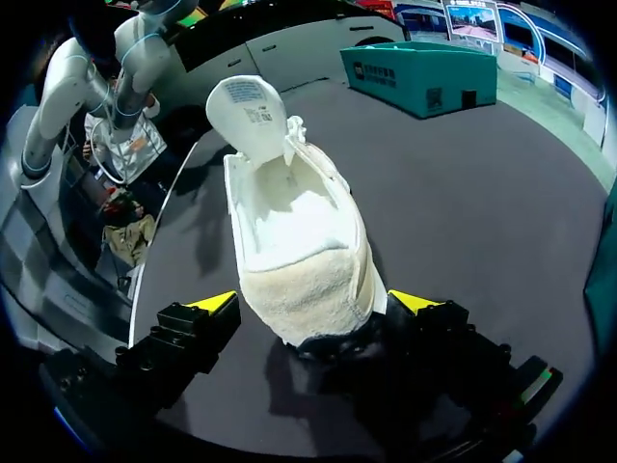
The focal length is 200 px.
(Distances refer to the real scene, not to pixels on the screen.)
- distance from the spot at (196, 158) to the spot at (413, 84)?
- 0.64 m.
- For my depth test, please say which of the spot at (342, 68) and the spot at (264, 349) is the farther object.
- The spot at (342, 68).
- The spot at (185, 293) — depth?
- 0.23 m.
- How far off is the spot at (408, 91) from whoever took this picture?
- 0.31 m.
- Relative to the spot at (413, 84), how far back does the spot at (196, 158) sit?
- 0.29 m.
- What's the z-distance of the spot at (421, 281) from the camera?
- 0.15 m.
